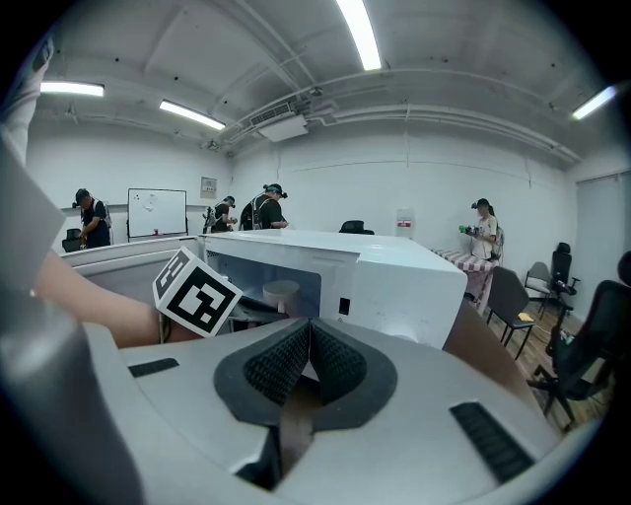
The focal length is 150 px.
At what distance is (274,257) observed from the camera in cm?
19.8

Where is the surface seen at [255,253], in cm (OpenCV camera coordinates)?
(-8.7, 0.8, 21.3)

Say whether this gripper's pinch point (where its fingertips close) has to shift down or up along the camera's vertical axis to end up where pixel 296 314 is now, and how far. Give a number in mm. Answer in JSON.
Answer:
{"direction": "down", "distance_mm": 92}

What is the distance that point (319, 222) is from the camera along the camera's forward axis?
2.777 metres

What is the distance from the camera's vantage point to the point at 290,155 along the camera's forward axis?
113.34 inches

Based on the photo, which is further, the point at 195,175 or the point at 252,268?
the point at 195,175

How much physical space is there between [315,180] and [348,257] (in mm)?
2878

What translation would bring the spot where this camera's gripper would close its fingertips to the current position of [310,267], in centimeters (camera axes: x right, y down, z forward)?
(0.2, -3.0, 7.0)

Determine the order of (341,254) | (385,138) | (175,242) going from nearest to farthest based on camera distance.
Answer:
(341,254) < (175,242) < (385,138)

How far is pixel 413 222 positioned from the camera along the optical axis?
6.640ft

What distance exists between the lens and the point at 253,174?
3380 millimetres

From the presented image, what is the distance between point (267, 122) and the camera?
2.146m

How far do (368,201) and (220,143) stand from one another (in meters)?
3.815

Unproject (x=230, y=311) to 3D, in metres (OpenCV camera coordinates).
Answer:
(-0.092, 0.069, 0.144)

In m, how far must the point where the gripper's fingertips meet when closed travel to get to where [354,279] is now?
0.056

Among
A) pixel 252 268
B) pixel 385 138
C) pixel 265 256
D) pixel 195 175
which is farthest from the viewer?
pixel 195 175

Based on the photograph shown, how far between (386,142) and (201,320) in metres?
2.996

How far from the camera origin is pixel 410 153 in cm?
191.3

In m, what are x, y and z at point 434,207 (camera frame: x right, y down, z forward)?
(1.840, -0.626, 1.875)

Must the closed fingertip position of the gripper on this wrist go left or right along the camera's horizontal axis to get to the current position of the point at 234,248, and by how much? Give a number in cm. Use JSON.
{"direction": "left", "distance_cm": 13.0}

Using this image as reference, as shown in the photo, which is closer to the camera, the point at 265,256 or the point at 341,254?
the point at 341,254

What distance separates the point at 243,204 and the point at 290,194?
5.088 ft

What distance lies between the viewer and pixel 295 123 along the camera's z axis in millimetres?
2145

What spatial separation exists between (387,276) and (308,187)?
294.8 cm

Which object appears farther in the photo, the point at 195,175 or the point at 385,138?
the point at 195,175

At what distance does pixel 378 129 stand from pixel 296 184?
1.863m

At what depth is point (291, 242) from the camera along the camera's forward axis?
211mm
